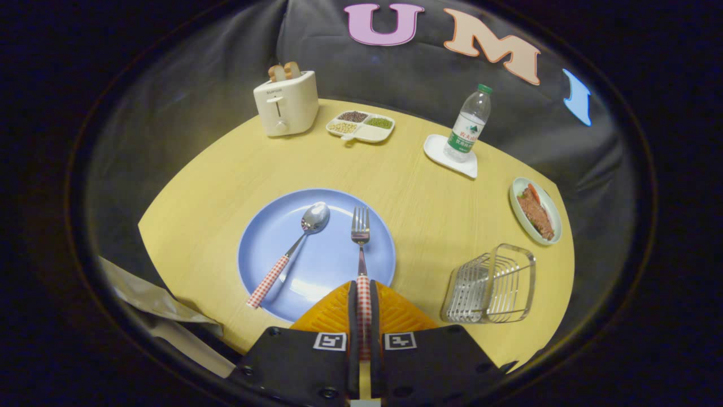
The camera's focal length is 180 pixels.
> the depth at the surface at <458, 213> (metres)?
0.309 metres.
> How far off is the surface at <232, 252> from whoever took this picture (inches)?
9.4 inches.
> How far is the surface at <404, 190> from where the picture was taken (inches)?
13.0 inches.
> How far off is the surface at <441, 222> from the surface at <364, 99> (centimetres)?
58.8 centimetres.
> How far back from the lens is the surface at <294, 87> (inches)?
11.3 inches.
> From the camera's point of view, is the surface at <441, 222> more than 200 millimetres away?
Yes.
